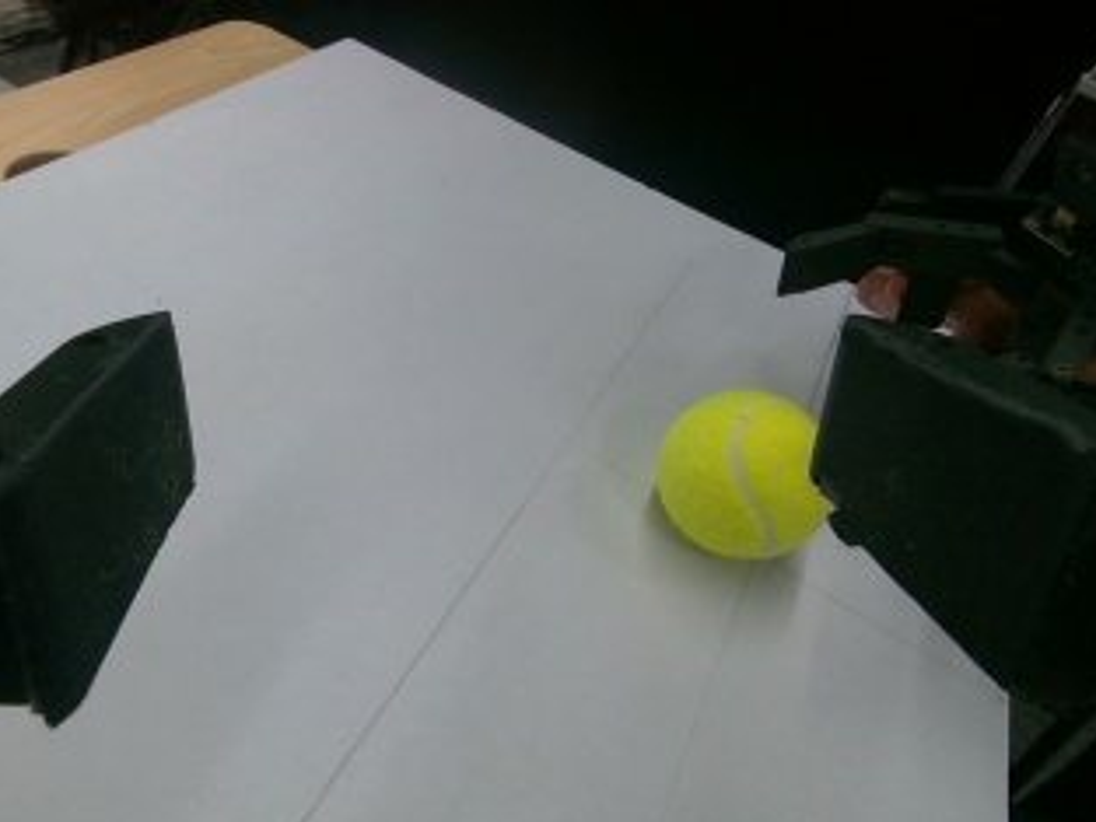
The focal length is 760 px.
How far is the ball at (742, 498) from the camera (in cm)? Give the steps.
True size ≈ 6.4 cm
Opposite edges: (742, 390), (742, 557)
Size in pixels = 557 − 390 = 167 px
Depth = focal length × true size ÷ size in pixels = 760 × 6.4 ÷ 167 = 29.1 cm
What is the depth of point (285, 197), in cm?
41.5
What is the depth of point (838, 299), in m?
0.471
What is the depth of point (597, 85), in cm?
109.8
